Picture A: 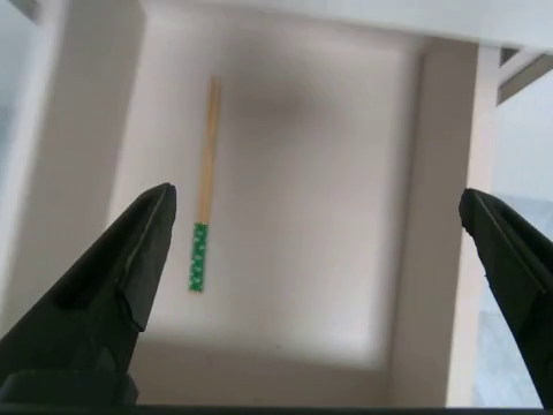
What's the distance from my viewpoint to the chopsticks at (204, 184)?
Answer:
Looks like 0.423 meters.
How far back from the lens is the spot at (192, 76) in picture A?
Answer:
Approximately 0.427 meters.
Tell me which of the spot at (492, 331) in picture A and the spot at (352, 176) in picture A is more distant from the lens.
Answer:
The spot at (492, 331) in picture A is further.
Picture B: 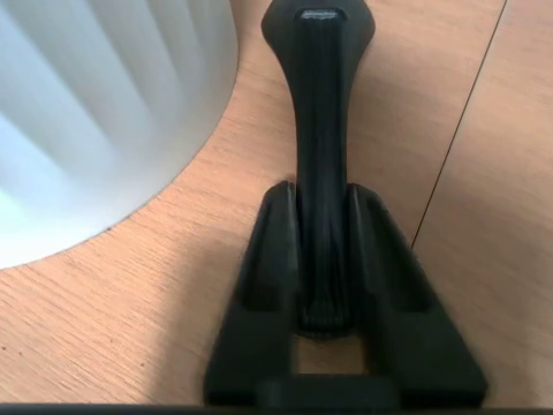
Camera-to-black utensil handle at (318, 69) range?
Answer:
I'd say 0.132 meters.
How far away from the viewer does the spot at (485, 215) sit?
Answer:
About 0.130 meters.
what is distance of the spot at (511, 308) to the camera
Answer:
Roughly 0.118 meters from the viewpoint.
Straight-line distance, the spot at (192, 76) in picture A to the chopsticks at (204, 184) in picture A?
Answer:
0.122 meters
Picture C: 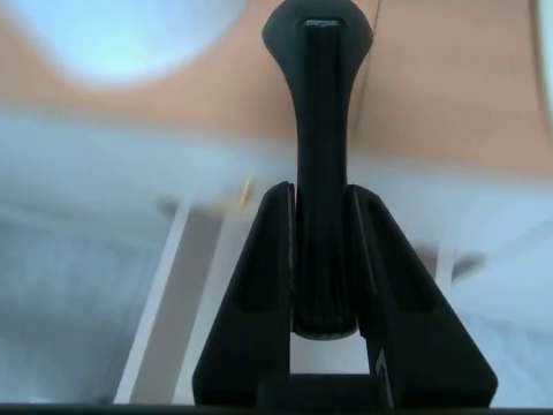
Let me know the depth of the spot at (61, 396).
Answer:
That's 0.933 meters.
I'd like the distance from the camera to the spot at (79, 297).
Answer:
It's roughly 1.011 meters from the lens.
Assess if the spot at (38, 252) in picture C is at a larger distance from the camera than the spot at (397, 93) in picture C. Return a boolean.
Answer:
True
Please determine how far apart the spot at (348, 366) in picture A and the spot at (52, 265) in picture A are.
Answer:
It comes to 0.300 meters.
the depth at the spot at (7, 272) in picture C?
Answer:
The camera is 1.058 meters from the spot at (7, 272) in picture C.
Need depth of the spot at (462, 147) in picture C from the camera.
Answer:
0.194 meters, roughly.
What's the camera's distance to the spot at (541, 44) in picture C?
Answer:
Close to 0.209 meters.
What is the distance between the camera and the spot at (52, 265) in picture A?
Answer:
Roughly 0.322 meters.
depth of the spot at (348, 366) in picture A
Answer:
About 0.398 meters.
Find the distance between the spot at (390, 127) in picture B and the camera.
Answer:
Somewhere near 0.145 meters.
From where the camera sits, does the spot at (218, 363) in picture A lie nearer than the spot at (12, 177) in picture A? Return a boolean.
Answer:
False
